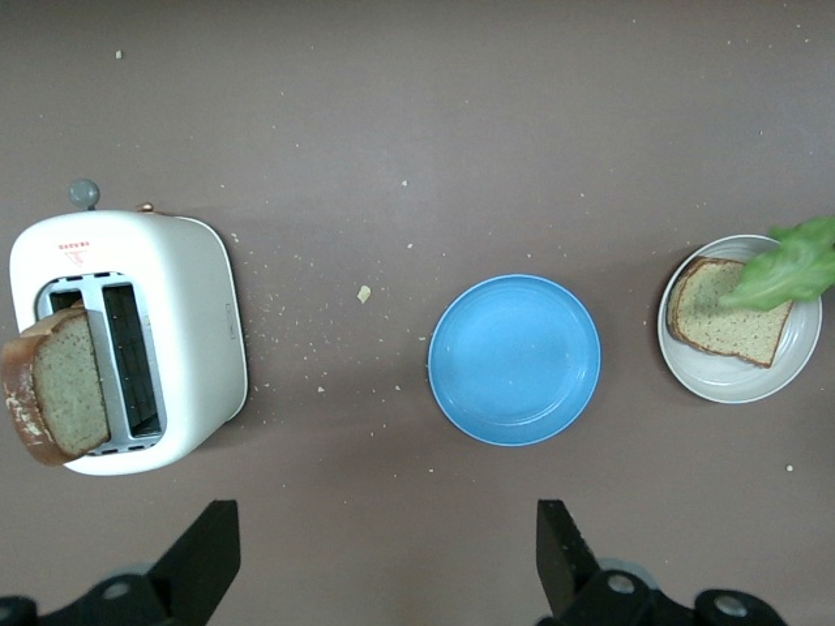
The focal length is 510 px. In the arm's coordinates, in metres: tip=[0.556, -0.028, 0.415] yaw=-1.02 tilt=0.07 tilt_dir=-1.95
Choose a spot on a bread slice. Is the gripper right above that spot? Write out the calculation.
Bread slice: pixel (50, 371)
Where the gripper would land: (398, 320)
Error right in the image ≈ -0.248 m
Error up in the image ≈ 0.003 m
Image right, in the arm's axes = (cos(yaw), sin(yaw)) = (cos(-1.02), sin(-1.02)) = (0.523, -0.852)
Image up, in the arm's axes = (-sin(yaw), cos(yaw)) = (0.852, 0.523)
Move = error right × image right + error up × image up = -0.248 × (0.523, -0.852) + 0.003 × (0.852, 0.523) = (-0.127, 0.213) m
New position = tip + move = (0.556, -0.028) + (-0.127, 0.213) = (0.429, 0.185) m
Length of the move = √((-0.127)² + 0.213²) = 0.248 m
Lined up (within 0.02 m)? 0.248 ≥ 0.02, so no
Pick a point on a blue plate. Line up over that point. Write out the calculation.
Blue plate: pixel (514, 348)
Where the gripper would land: (398, 320)
Error right in the image ≈ 0.135 m
Error up in the image ≈ -0.036 m
Image right, in the arm's axes = (cos(yaw), sin(yaw)) = (cos(-1.02), sin(-1.02)) = (0.523, -0.852)
Image up, in the arm's axes = (-sin(yaw), cos(yaw)) = (0.852, 0.523)
Move = error right × image right + error up × image up = 0.135 × (0.523, -0.852) + (-0.036) × (0.852, 0.523) = (0.040, -0.134) m
New position = tip + move = (0.556, -0.028) + (0.040, -0.134) = (0.596, -0.162) m
Length of the move = √(0.040² + (-0.134)²) = 0.140 m
Lined up to begin with (within 0.02 m)? 0.140 ≥ 0.02, so no
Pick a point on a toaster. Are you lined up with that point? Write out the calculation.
Toaster: pixel (149, 273)
Where the gripper would land: (398, 320)
Error right in the image ≈ -0.200 m
Error up in the image ≈ 0.069 m
Image right, in the arm's axes = (cos(yaw), sin(yaw)) = (cos(-1.02), sin(-1.02)) = (0.523, -0.852)
Image up, in the arm's axes = (-sin(yaw), cos(yaw)) = (0.852, 0.523)
Move = error right × image right + error up × image up = -0.200 × (0.523, -0.852) + 0.069 × (0.852, 0.523) = (-0.046, 0.206) m
New position = tip + move = (0.556, -0.028) + (-0.046, 0.206) = (0.510, 0.178) m
Length of the move = √((-0.046)² + 0.206²) = 0.211 m
Lined up (within 0.02 m)? 0.211 ≥ 0.02, so no
